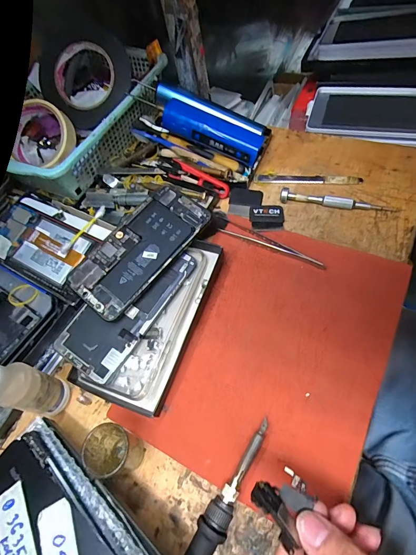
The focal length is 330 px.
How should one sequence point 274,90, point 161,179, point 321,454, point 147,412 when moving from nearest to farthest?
1. point 321,454
2. point 147,412
3. point 161,179
4. point 274,90

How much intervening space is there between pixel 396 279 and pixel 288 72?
520mm

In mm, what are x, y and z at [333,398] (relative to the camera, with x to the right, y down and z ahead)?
(105, 101, 276)

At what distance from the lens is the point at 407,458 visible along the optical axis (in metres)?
0.383

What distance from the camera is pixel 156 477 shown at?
0.900ft

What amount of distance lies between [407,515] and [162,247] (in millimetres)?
365

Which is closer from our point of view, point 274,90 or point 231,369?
point 231,369

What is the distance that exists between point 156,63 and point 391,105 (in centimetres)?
34.0

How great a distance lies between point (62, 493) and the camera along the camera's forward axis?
233 mm

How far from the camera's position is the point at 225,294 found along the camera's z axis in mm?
344

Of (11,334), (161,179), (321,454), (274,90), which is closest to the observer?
(321,454)

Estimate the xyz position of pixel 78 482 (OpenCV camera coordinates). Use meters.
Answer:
(-0.097, 0.154, 0.247)

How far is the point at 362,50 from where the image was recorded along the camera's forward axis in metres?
0.457

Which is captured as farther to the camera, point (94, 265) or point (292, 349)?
point (94, 265)

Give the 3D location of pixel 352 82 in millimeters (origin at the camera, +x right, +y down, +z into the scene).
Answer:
(212, -288, 486)

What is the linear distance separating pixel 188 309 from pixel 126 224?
11.9cm

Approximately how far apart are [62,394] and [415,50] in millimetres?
587

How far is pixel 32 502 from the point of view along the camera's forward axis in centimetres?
23.3

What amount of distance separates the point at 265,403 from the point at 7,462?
208 millimetres

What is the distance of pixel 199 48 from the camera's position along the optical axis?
1.324ft

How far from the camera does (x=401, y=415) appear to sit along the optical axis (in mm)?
412

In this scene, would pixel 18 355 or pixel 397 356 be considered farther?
pixel 397 356

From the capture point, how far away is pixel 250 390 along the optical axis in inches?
11.48
